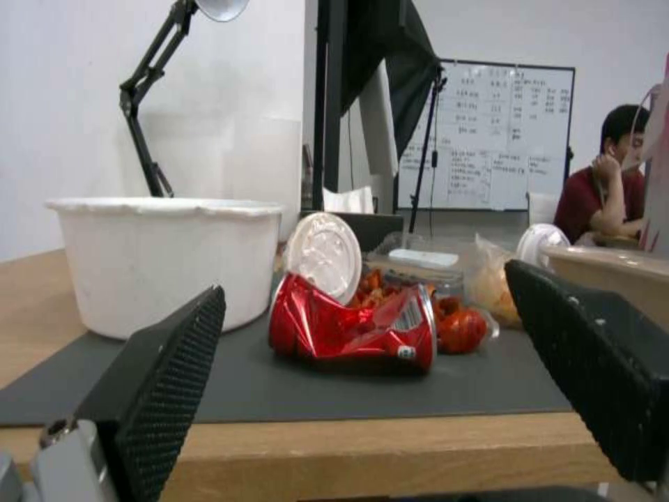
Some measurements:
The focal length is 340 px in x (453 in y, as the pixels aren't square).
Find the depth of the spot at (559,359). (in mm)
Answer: 96 mm
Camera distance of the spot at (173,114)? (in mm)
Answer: 749 mm
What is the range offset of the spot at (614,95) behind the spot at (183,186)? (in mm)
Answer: 2010 mm
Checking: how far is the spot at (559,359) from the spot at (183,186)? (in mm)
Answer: 802 mm
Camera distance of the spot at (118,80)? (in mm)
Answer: 732 mm
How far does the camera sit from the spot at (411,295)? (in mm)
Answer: 271 mm
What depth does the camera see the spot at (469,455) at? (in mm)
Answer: 196 mm
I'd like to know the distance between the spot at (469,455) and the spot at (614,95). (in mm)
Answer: 3598 mm
